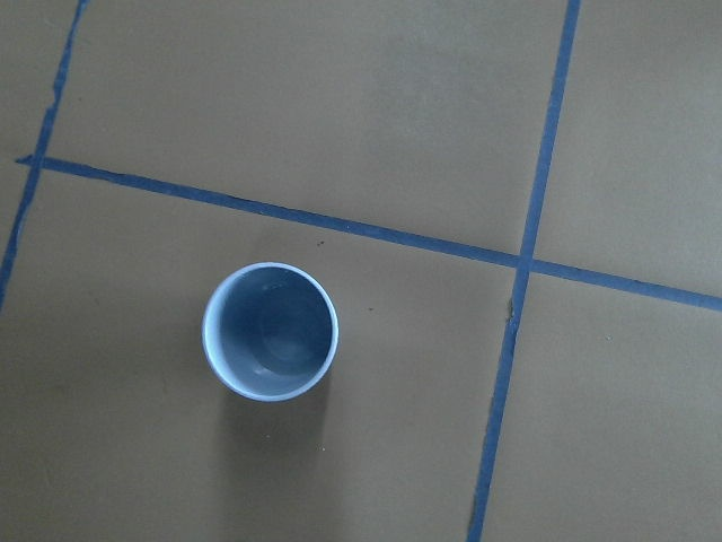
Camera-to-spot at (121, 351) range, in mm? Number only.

405

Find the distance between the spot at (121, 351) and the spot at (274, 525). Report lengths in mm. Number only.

177

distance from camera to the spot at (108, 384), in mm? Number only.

402

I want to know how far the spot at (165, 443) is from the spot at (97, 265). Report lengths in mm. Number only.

148

